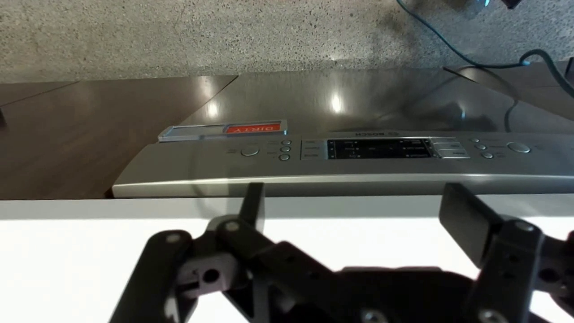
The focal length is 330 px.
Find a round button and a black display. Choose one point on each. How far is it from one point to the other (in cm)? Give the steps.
Round button: pixel (517, 147), depth ≈ 36.3 cm
Black display: pixel (345, 148), depth ≈ 37.7 cm
Gap in the image plane ≈ 18.6 cm
Depth gap = 37.7 - 36.3 = 1.4 cm
Total distance = √(gap in the image plane² + depth gap²) = √(18.6² + 1.4²) = 18.7 cm
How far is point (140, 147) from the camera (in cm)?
48.1
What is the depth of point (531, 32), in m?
0.987
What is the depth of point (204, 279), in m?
0.114
